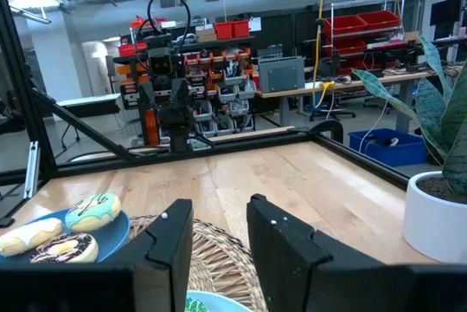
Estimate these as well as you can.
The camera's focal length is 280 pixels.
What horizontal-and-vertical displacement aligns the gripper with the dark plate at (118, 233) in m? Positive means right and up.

-0.119, -0.184

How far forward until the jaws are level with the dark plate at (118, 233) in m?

0.239

